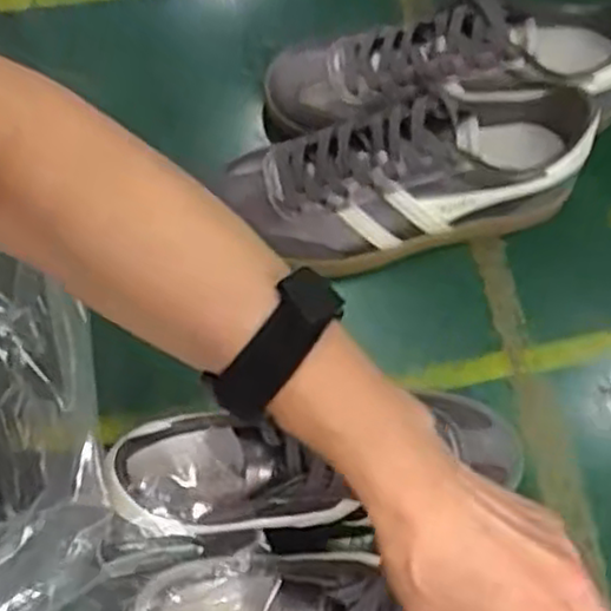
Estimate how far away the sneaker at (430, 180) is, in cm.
55.9
